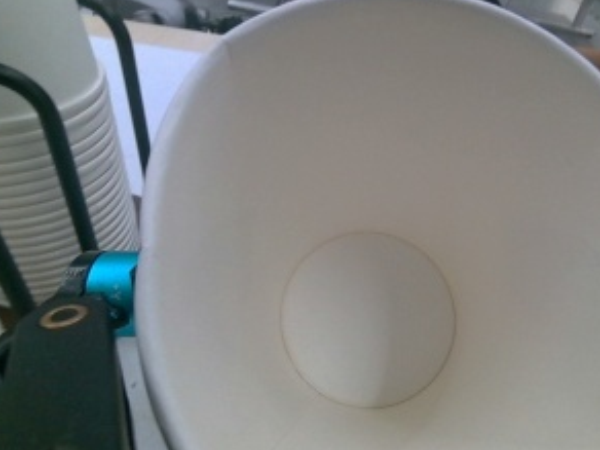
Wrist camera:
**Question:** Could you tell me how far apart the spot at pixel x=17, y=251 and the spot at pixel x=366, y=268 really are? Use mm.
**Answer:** 144mm

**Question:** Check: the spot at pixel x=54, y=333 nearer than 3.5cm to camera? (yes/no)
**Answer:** no

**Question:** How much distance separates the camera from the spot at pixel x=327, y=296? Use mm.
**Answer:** 137mm

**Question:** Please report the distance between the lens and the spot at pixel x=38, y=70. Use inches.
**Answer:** 6.1in

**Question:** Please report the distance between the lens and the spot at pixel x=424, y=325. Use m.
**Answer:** 0.131m

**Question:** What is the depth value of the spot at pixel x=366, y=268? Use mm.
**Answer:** 139mm

